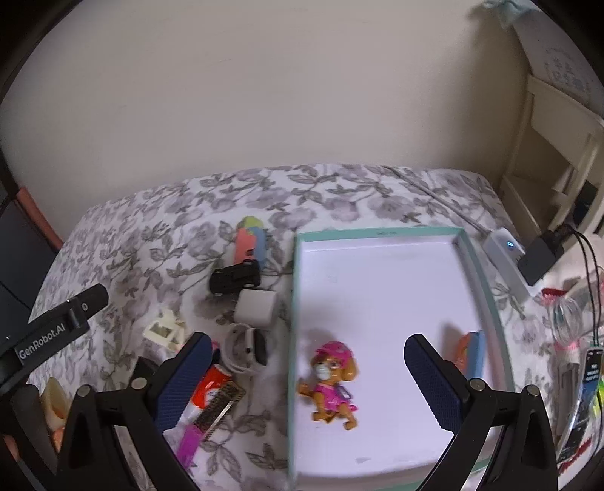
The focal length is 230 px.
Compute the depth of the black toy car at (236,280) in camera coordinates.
273 millimetres
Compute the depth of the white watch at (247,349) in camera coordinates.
212 millimetres
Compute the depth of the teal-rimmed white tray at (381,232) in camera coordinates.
285 millimetres
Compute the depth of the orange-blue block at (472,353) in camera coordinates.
167 millimetres
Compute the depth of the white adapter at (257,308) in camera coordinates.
245 millimetres
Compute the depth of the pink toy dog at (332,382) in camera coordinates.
188 millimetres
